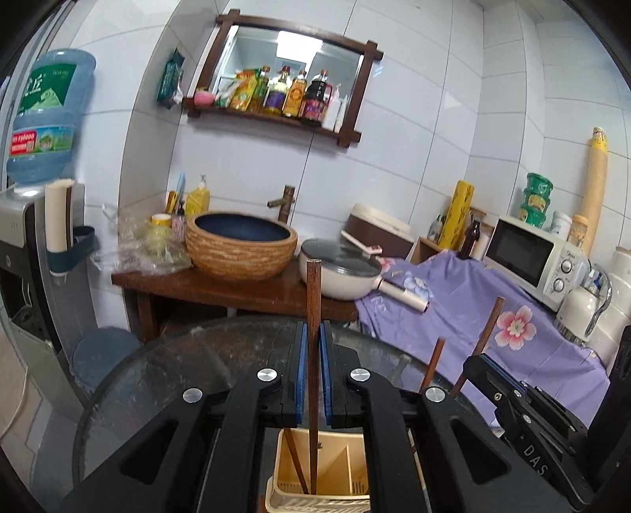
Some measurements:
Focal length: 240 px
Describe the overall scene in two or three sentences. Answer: A black gripper reaches over a round glass table in a white-tiled room, with a brown wooden stick between its fingers and a cream plastic holder below. Behind it, a wooden counter holds a woven basin and a white pan with a lid, and a purple floral cloth lies to the right near a microwave. A mirror with a wooden frame and a shelf of bottles hangs on the wall, and a water dispenser stands on the left.
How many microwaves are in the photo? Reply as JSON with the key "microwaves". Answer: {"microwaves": 1}
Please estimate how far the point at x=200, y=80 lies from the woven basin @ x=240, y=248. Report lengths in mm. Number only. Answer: 789
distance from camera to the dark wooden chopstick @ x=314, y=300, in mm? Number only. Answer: 119
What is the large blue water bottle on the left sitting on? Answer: The large blue water bottle is on top of the water dispenser.
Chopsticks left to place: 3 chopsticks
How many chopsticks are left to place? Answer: 3 chopsticks
